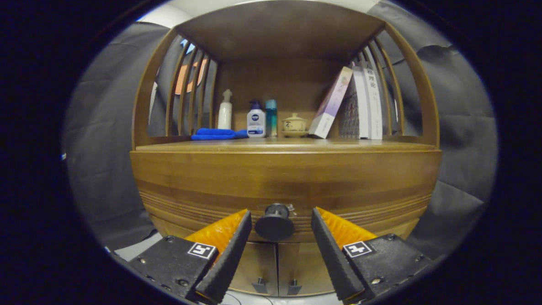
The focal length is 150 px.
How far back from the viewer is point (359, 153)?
0.139m

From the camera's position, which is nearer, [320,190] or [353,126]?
[320,190]

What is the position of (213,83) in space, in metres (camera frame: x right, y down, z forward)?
(-0.226, -0.302, 0.475)

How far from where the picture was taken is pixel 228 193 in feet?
0.540

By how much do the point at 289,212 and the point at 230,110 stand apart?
0.437 meters

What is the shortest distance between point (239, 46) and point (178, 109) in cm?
31.9

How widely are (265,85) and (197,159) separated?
44.0 cm

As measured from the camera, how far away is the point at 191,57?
0.298 m

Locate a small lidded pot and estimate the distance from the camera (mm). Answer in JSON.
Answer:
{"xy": [294, 124], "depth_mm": 423}

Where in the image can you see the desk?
[305, 144]

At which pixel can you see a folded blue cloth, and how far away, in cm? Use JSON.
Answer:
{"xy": [214, 134], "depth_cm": 38.4}

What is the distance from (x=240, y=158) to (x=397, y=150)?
192mm

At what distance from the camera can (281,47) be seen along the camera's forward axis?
0.386 m

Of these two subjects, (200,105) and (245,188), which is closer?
(245,188)

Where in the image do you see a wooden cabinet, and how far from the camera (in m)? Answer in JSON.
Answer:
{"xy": [284, 183], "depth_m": 0.154}

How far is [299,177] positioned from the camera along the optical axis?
5.97 inches

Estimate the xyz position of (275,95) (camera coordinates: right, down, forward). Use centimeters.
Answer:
(1.4, -23.5, 49.2)

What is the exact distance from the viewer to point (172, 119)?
297 mm

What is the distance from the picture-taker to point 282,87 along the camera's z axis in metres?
0.484

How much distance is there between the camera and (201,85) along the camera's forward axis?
402 mm
